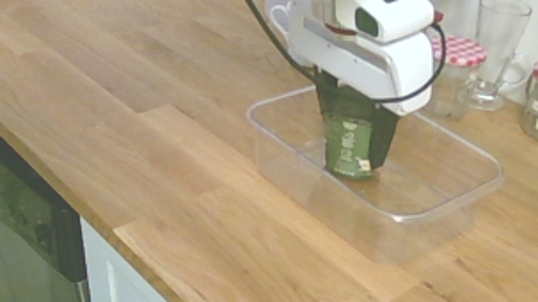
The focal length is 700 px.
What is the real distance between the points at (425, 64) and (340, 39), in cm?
10.7
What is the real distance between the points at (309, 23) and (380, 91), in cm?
12.7
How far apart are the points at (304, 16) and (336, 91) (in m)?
0.092
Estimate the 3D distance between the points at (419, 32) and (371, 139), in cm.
14.0
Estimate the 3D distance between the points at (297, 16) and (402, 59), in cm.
17.4
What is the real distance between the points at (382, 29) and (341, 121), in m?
0.208
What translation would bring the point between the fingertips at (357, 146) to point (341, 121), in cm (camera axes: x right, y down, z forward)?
-1.8, -3.2, 1.5
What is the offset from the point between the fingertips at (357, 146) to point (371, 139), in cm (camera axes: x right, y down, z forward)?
1.2, -0.1, -5.3
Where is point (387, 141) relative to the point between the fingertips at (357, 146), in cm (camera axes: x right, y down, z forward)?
3.0, 0.0, -5.1
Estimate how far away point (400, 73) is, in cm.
65.8
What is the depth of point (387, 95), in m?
0.695
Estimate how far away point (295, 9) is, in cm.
76.8
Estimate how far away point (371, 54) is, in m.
0.693
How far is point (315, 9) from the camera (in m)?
0.694
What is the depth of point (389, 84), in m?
0.685
